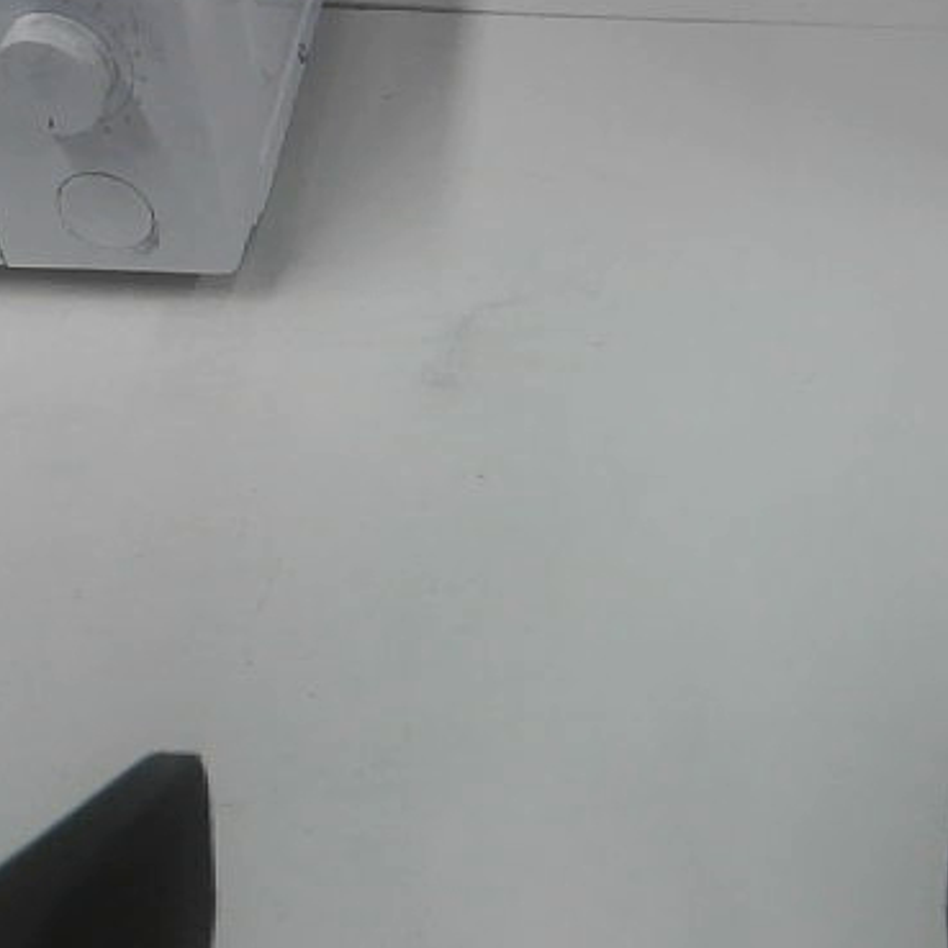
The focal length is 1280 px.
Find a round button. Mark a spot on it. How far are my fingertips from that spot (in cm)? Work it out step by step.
Where the fingertips would meet: at (589, 840), depth ~ 12.0 cm
Round button: at (104, 209), depth ~ 48.9 cm
Forward = object depth - fingertip depth = 48.9 - 12.0 = 36.9 cm
Right of the fingertips ~ -18.3 cm
Down from the fingertips ~ -14.4 cm
Straight-line distance = sqrt(forward**2 + right**2 + down**2) = sqrt(36.9**2 + (-18.3)**2 + (-14.4)**2) = 43.6 cm
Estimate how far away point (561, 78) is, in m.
0.642
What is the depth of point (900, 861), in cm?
37.5
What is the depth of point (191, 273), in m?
0.538
